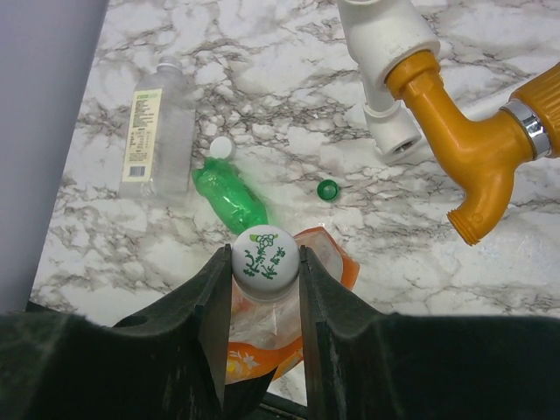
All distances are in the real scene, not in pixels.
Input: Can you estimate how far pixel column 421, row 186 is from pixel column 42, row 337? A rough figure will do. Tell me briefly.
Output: Close to 468mm.
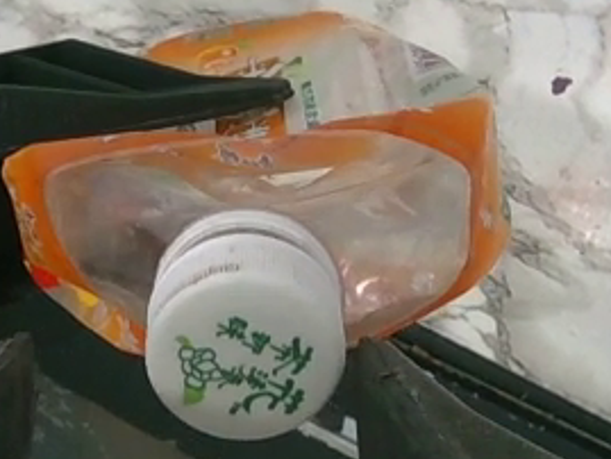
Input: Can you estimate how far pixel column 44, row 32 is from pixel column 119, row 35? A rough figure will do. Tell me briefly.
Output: Close to 48mm.
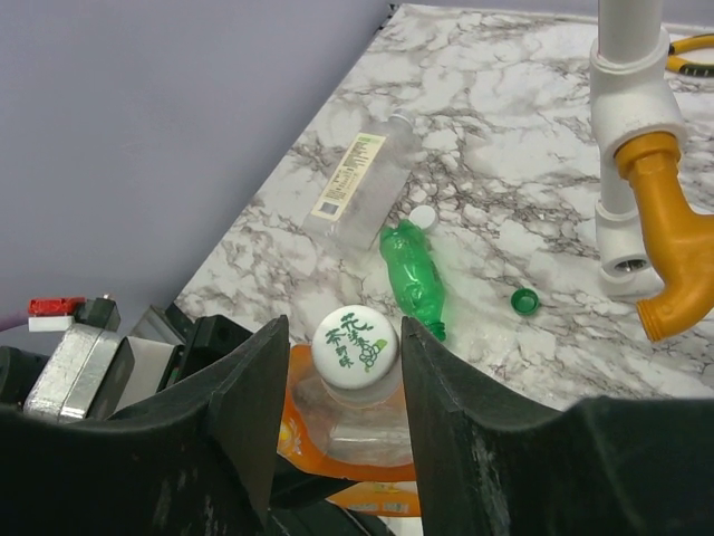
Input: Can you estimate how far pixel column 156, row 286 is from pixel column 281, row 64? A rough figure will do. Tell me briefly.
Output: Close to 448mm.
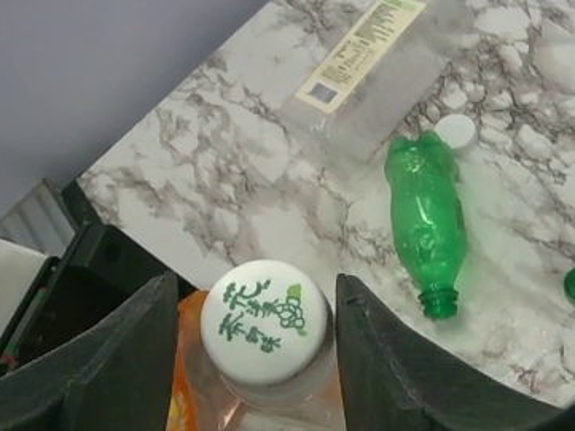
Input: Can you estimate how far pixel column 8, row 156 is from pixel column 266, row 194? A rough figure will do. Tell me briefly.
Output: Close to 328mm.
